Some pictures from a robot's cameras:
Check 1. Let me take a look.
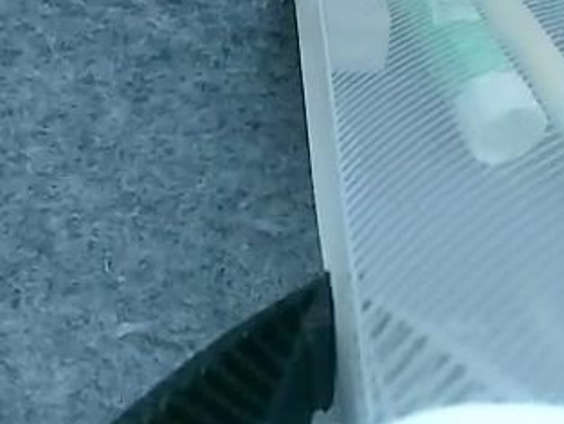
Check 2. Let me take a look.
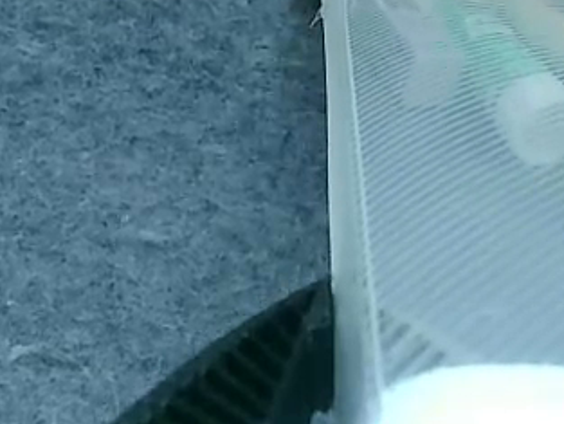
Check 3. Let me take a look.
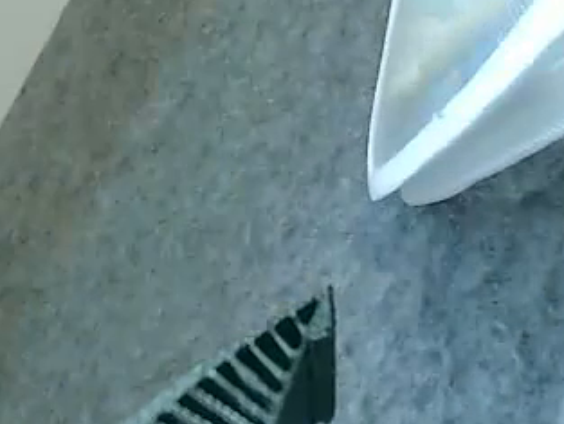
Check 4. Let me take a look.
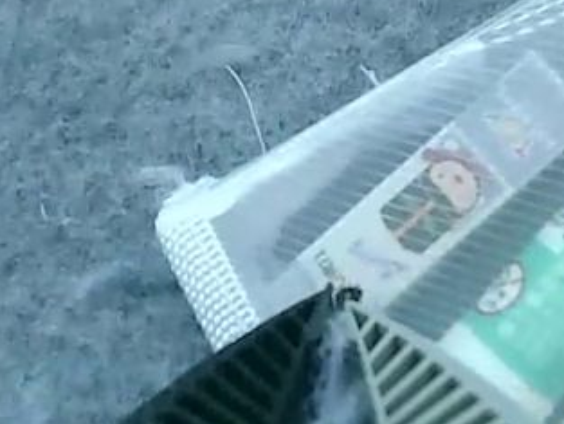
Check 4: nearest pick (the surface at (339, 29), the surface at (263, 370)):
The surface at (263, 370)
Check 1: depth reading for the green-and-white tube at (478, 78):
22.4 centimetres
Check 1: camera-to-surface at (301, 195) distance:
25.6 centimetres
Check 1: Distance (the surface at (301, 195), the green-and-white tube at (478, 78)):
6.7 centimetres
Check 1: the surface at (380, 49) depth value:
22.6 centimetres
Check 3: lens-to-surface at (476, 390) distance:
26.4 centimetres
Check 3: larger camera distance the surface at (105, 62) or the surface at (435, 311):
The surface at (105, 62)
